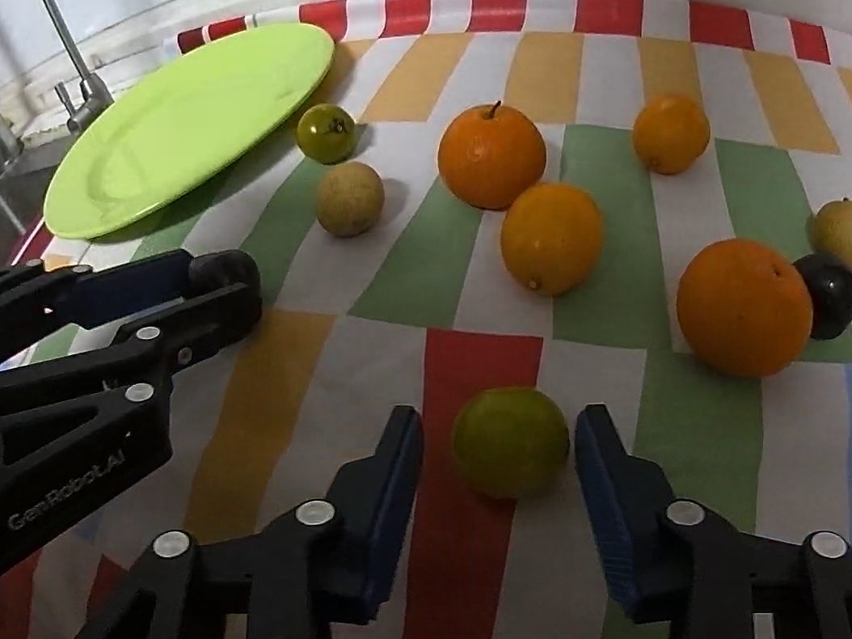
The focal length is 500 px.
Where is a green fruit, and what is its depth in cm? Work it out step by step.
Pixel: (512, 434)
Edge pixels: (452, 442), (568, 442)
Apparent size = 568 - 452 = 116 px
Real size: about 2.8 cm
Distance = focal length * real size / apparent size = 500 * 2.8 / 116 = 12.1 cm
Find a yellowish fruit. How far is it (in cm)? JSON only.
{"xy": [844, 230], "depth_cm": 14.6}
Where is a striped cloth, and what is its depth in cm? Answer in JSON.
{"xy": [377, 317], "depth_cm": 16.3}
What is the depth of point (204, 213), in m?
0.209
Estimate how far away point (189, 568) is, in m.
0.057
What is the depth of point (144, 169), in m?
0.240
